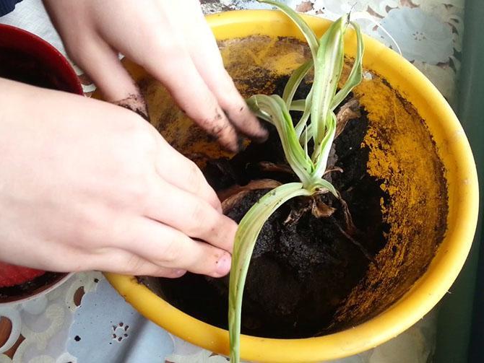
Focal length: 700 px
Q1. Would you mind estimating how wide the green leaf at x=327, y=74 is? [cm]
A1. About 1.8cm

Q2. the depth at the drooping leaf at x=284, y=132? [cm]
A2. About 50.9cm

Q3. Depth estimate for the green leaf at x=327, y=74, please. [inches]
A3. About 20.1in

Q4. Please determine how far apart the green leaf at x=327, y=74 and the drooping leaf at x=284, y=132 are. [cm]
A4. About 5.2cm

